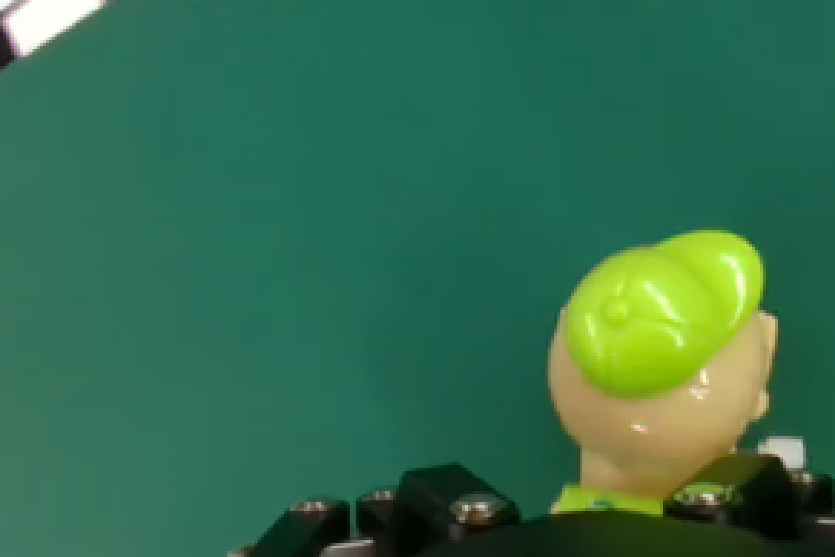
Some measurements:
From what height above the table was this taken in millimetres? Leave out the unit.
322
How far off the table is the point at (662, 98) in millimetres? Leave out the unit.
0
